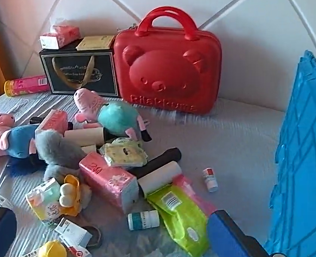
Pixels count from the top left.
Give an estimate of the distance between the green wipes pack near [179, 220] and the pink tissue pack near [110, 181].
roughly 15.0 centimeters
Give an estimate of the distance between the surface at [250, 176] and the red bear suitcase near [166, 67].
roughly 34.7 centimeters
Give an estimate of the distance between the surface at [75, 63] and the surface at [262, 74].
roughly 61.6 centimeters
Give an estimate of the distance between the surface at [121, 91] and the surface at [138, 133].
roughly 19.4 centimeters
